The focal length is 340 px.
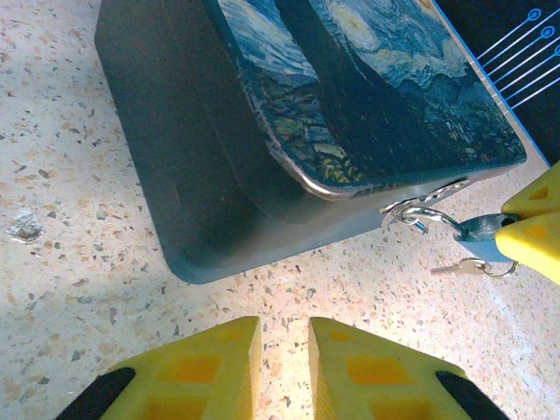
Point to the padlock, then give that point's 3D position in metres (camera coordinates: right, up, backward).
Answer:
(480, 229), at (0.079, -0.008, -0.134)

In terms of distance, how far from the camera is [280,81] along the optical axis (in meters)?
0.076

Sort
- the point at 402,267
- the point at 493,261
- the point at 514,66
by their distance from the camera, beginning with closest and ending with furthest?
the point at 493,261 → the point at 402,267 → the point at 514,66

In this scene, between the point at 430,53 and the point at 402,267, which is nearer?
the point at 430,53

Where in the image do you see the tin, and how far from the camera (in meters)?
[201,149], 0.086 meters

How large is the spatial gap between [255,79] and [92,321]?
8.4cm

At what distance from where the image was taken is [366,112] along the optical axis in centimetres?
9.1

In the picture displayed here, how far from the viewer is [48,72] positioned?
0.128 m

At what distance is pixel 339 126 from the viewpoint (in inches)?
3.19

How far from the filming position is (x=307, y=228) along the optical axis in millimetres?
93

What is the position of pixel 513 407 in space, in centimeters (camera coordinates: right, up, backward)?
(13.6, -11.5, -19.6)

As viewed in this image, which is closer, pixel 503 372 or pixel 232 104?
pixel 232 104

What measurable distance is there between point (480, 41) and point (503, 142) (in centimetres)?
60.3

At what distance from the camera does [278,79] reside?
7.6 cm

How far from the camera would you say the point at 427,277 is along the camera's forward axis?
0.206 m

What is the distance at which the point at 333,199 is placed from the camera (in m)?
0.071

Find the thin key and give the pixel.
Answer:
[463, 266]

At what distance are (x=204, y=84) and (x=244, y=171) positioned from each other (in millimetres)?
23

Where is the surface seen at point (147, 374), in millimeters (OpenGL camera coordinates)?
(-25, -31, -64)

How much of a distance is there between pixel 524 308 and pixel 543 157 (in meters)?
0.437
